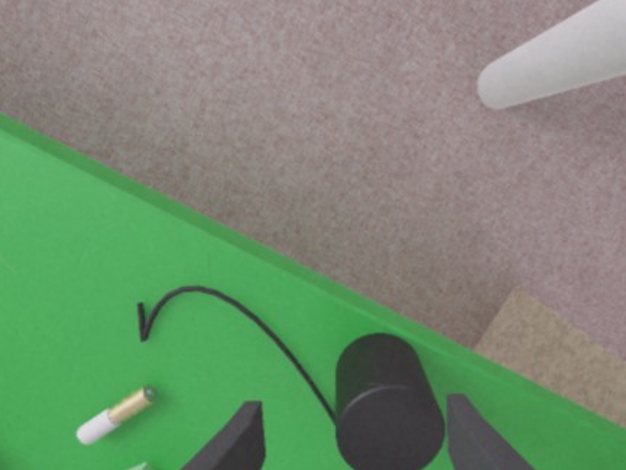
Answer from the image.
**Question:** Which sits closer to the camera, the battery at x=117, y=414 or point x=412, y=41, in this frame?
[A] the battery at x=117, y=414
[B] point x=412, y=41
**Answer:** [A] the battery at x=117, y=414

**Question:** Of the two, the cylinder at x=385, y=408 and point x=249, y=275, which one is farther back?
[A] the cylinder at x=385, y=408
[B] point x=249, y=275
**Answer:** [B] point x=249, y=275

**Question:** How far is the cylinder at x=385, y=408 away from the battery at x=117, y=414?
[A] 22.3cm
[B] 14.3cm
**Answer:** [B] 14.3cm

**Question:** Which is at a greater distance from the camera, point x=487, y=229 or point x=253, y=412?
[A] point x=253, y=412
[B] point x=487, y=229
**Answer:** [B] point x=487, y=229

**Question:** Compare the depth of point x=616, y=269 and point x=502, y=431. Which is farther?
[A] point x=616, y=269
[B] point x=502, y=431
**Answer:** [A] point x=616, y=269

**Question:** Range to point x=522, y=112?
[A] 81.3cm
[B] 665.0cm
[C] 163.8cm
[D] 330.1cm
**Answer:** [A] 81.3cm

